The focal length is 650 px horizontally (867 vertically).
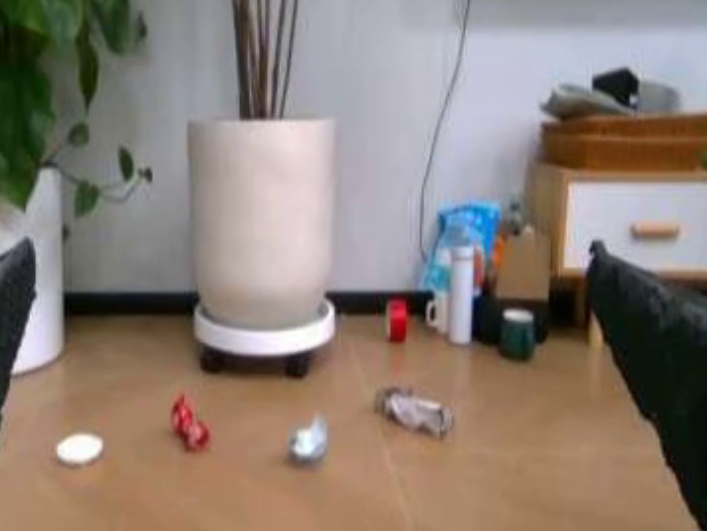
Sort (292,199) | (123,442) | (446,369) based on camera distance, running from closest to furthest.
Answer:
(123,442) → (292,199) → (446,369)

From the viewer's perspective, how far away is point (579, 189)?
6.227ft

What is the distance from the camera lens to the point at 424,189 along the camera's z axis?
2.17 m

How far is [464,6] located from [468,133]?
29.9cm

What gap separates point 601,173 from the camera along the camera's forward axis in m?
1.91

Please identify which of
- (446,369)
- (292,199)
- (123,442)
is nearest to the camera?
(123,442)

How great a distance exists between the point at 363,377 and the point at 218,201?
0.51 meters

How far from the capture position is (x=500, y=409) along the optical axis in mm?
1585

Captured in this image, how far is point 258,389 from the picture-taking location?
5.258ft

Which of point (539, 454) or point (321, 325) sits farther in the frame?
point (321, 325)

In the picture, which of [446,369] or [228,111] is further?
[228,111]

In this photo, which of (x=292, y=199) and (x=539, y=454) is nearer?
(x=539, y=454)

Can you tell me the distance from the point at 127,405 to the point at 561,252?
1231 millimetres

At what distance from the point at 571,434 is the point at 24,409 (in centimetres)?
124.7

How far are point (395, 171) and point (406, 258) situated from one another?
22.1 centimetres

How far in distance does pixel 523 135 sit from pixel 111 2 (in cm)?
132.7

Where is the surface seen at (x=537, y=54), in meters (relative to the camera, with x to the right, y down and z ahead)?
(0.573, -0.504, 2.159)

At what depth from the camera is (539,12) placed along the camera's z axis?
214.0 cm

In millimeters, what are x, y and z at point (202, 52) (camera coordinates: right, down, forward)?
(-489, -518, 2024)

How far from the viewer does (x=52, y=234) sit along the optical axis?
5.445 feet

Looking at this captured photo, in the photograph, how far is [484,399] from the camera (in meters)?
1.63

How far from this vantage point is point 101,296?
2.09m

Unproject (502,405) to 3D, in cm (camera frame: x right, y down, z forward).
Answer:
(34.2, 24.8, 160.0)
